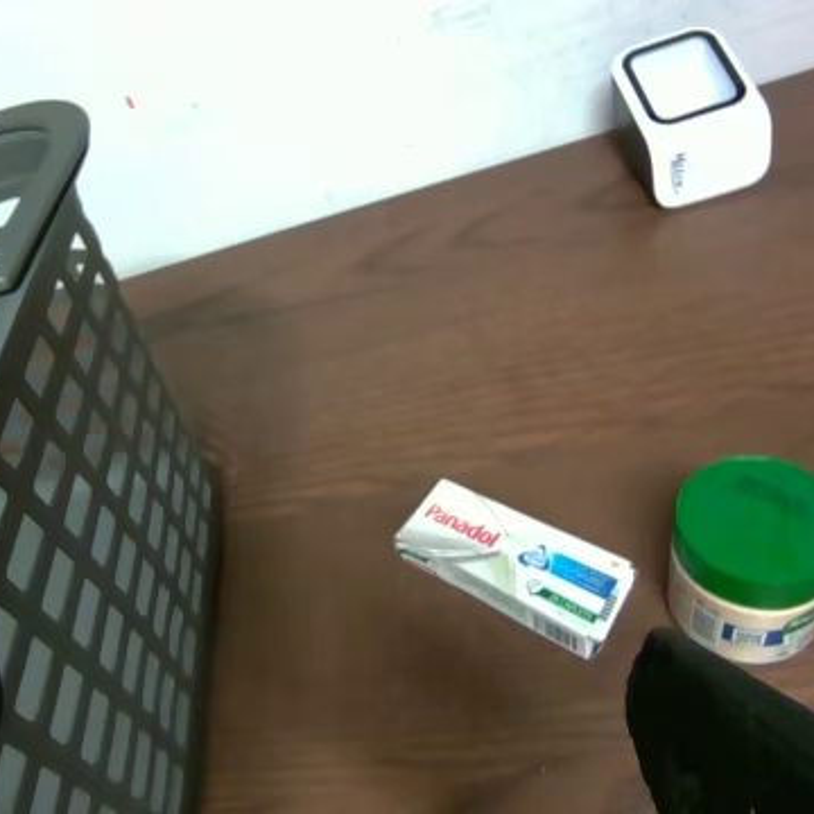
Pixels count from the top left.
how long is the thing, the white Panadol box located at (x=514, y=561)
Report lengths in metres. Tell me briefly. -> 0.119 meters end to end.
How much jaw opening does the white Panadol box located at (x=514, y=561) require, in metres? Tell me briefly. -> Something like 0.053 meters.
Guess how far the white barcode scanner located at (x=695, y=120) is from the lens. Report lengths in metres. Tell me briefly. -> Looks like 0.540 meters.
